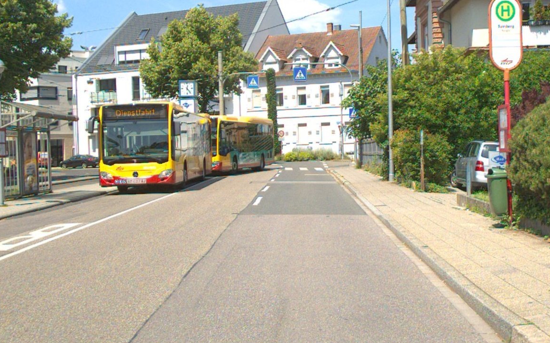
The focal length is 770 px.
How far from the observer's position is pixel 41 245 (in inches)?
488

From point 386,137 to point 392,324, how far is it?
72.9 ft

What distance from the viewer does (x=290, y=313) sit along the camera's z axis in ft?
23.2

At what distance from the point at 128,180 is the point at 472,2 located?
16.0 meters

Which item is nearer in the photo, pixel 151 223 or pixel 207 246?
pixel 207 246

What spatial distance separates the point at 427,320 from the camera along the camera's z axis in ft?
22.4

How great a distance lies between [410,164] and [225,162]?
17.4m

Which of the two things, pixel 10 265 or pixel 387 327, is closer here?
pixel 387 327

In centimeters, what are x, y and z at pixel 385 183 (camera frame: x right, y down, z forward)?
(389, 39, 2680)

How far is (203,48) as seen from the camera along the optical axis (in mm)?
56793

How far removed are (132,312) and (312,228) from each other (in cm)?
736

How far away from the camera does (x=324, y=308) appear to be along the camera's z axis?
737 cm

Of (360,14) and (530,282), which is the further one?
(360,14)

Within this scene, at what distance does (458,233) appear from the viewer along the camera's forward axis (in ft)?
39.3

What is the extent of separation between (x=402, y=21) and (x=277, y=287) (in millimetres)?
22321

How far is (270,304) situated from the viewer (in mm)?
7523

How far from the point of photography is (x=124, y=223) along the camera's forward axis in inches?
624

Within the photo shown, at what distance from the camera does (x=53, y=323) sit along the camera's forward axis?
6.83 metres

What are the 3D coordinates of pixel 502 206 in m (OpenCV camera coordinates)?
(3.64, 0.54, 12.08)

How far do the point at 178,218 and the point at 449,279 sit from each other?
894 centimetres

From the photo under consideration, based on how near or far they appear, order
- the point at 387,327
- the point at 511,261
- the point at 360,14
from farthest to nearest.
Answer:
the point at 360,14 > the point at 511,261 > the point at 387,327

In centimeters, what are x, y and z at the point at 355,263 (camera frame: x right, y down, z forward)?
(107, 116, 1015)

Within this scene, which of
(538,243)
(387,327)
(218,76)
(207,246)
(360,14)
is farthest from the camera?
(218,76)
